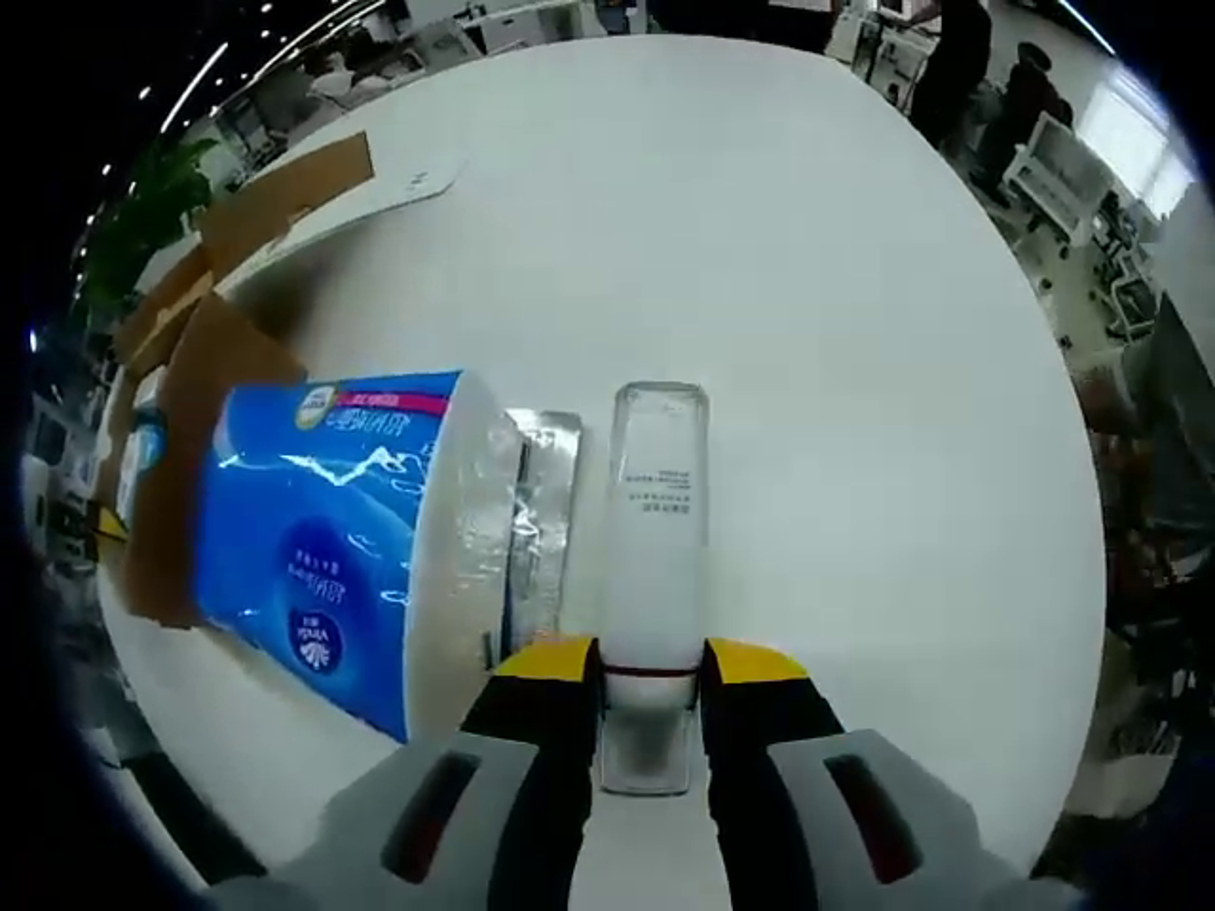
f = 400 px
Which would be the incorrect pick if the instruction was 'take the one on the right in this view', the white tube or the blue tissue pack? the blue tissue pack
To crop this photo so the white tube stays in but the blue tissue pack is cut off, which side should I trim from, right or left? left
